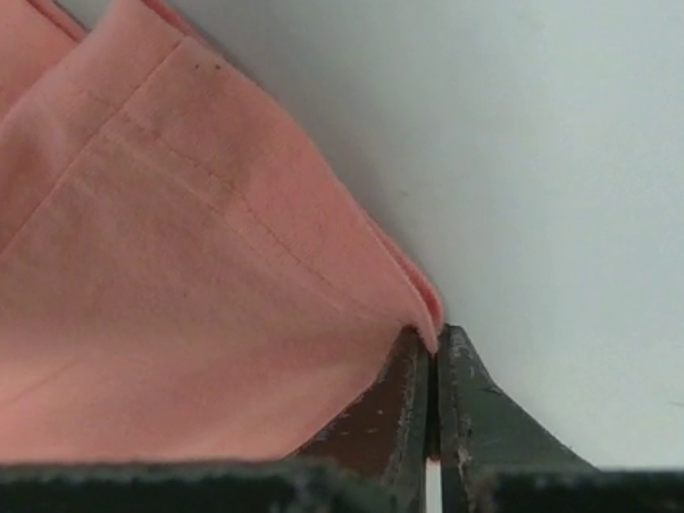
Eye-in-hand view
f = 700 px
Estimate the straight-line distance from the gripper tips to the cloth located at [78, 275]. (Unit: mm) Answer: 73mm
